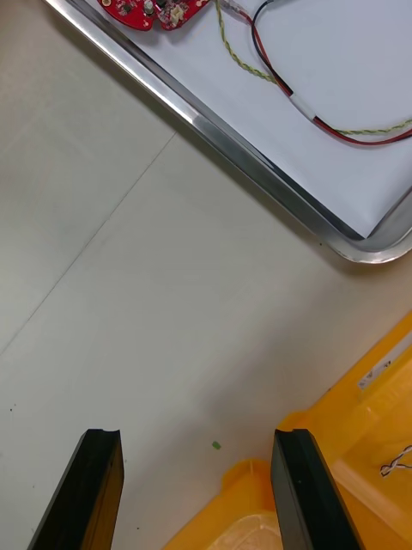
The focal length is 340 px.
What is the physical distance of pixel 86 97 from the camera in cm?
25.5

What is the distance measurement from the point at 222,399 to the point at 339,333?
109 millimetres

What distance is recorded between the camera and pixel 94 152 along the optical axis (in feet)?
0.853

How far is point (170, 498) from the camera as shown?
296mm

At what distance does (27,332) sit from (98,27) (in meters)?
0.243

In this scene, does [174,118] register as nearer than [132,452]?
Yes

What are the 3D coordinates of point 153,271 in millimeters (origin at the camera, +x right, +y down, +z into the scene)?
(-36, -2, 269)

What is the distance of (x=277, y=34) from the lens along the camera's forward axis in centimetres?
24.2

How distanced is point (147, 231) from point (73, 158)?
0.262 feet

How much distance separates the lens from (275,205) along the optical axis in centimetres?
25.9

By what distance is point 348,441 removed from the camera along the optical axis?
21.1cm

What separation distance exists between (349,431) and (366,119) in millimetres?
216

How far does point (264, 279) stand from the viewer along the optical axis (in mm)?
266

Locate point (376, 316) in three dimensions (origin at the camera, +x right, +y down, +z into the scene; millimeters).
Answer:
(140, 33, 265)

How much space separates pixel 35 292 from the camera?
0.276 meters

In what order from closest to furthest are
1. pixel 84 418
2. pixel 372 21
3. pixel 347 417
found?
1. pixel 347 417
2. pixel 372 21
3. pixel 84 418

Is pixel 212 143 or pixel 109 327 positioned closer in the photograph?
pixel 212 143

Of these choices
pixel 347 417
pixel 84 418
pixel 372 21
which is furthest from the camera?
pixel 84 418

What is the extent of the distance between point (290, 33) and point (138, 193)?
16.0cm

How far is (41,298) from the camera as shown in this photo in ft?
0.908

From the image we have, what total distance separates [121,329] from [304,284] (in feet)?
0.494

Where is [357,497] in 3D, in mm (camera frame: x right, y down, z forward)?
(135, 188, 284)
